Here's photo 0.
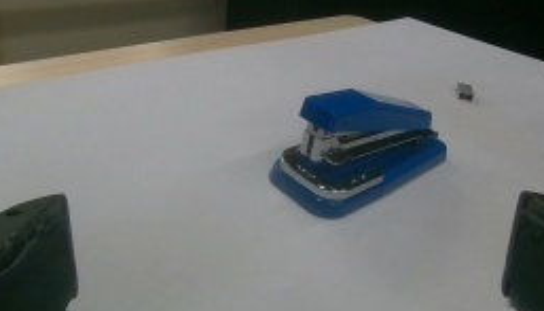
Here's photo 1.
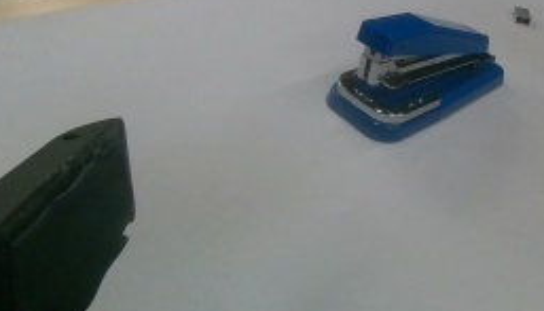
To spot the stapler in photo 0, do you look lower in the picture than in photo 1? Yes.
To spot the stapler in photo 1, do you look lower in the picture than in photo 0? No.
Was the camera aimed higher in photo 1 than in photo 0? No.
